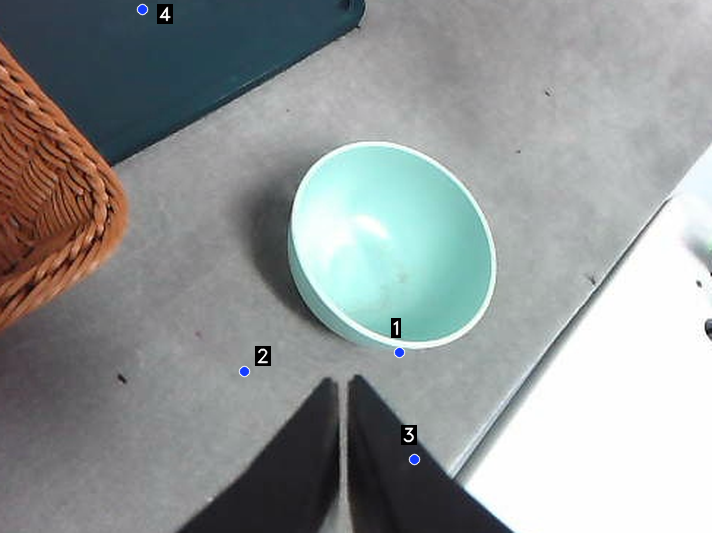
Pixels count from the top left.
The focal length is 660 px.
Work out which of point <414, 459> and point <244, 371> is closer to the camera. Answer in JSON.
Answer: {"value": "point <414, 459>"}
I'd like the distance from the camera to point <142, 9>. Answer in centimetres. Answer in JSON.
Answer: {"value_cm": 40.9}
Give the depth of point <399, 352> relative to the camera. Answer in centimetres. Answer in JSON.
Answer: {"value_cm": 39.5}
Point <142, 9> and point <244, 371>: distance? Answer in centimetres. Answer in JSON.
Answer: {"value_cm": 23.7}
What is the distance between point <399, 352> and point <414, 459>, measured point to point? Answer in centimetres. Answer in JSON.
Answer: {"value_cm": 30.5}
